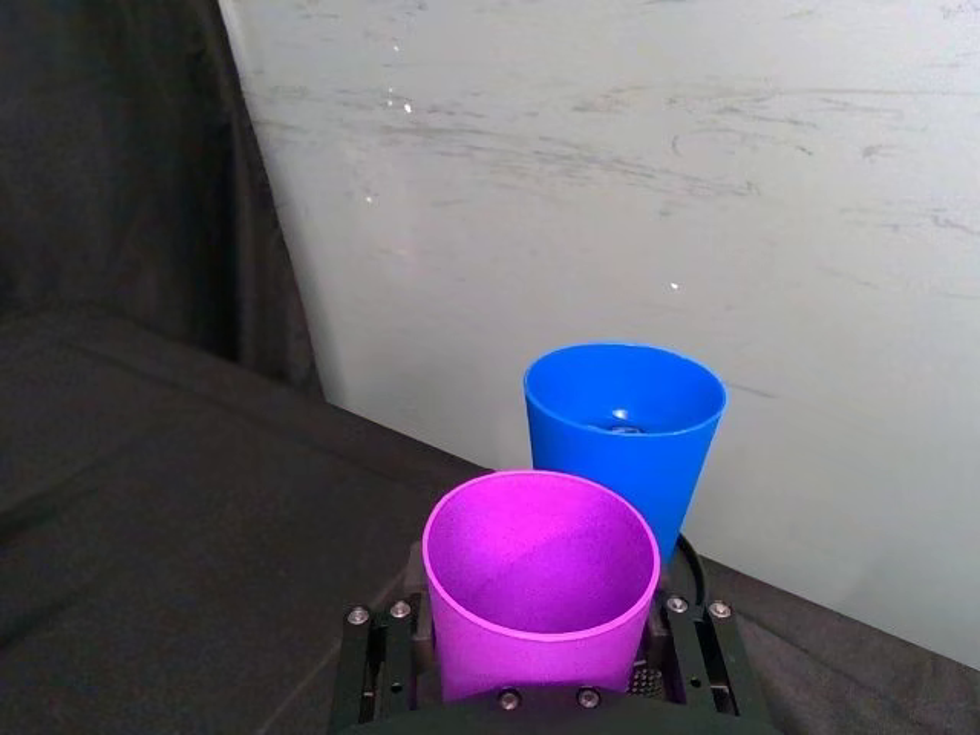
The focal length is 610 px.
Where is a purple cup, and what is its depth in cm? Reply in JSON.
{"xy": [542, 562], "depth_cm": 13.9}
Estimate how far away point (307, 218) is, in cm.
86.6
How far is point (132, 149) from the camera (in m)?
0.69
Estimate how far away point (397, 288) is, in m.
0.82
